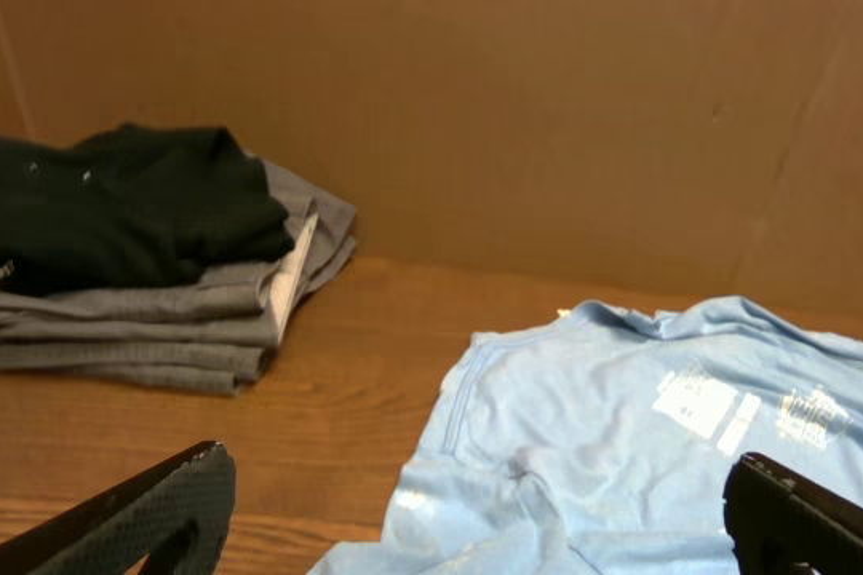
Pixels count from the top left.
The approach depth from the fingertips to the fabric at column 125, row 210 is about 30.5 centimetres.
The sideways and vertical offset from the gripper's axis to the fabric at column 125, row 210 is 27.2 centimetres left and 4.5 centimetres down.
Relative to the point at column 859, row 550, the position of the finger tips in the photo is higher.
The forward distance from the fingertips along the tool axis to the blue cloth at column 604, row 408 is 26.7 centimetres.
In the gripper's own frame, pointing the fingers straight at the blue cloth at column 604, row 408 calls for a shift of 9.8 centimetres right and 20.1 centimetres down.
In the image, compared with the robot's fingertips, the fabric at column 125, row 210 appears higher.
